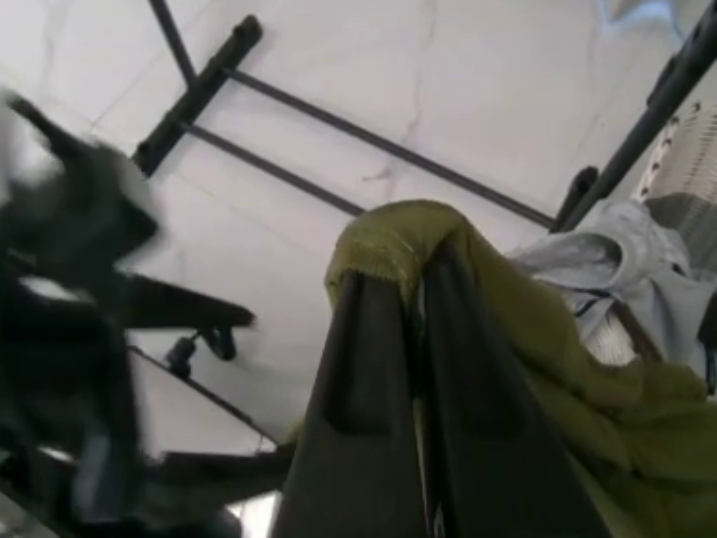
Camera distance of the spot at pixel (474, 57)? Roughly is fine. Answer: 1.21 m
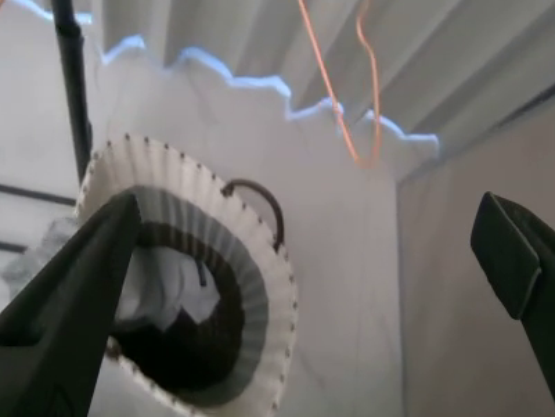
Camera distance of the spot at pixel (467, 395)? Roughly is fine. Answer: 1.06 m
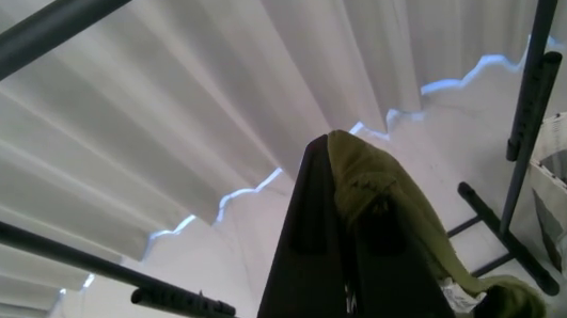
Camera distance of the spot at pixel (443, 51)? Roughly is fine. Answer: 1.25 m
